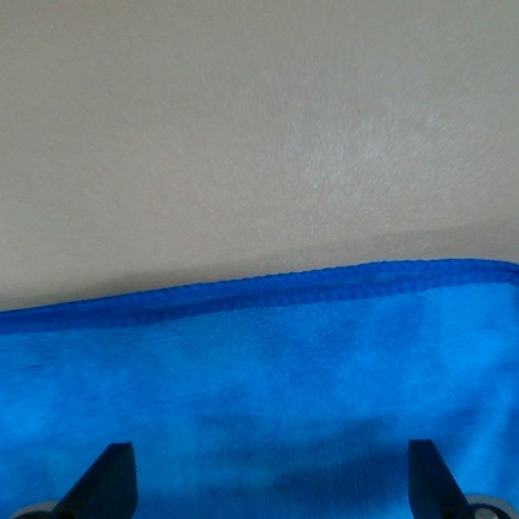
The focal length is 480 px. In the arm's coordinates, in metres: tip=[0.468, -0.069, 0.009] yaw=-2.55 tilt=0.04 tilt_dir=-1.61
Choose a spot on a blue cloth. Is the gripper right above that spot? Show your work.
Blue cloth: at (277, 400)
Where the gripper would land: (272, 450)
Offset right in the picture ≈ 0.002 m
Offset up in the picture ≈ 0.018 m
Picture right, in the arm's axes = (cos(yaw), sin(yaw)) = (cos(-2.55), sin(-2.55)) = (-0.830, -0.558)
Picture up, in the arm's axes = (-sin(yaw), cos(yaw)) = (0.558, -0.830)
Move = offset right × picture right + offset up × picture up = 0.002 × (-0.830, -0.558) + 0.018 × (0.558, -0.830) = (0.008, -0.016) m
Target = tip + move = (0.468, -0.069) + (0.008, -0.016) = (0.476, -0.085) m
Length of the move = √(0.008² + (-0.016)²) = 0.018 m
Lined up (within 0.02 m)? 0.018 < 0.02, so yes
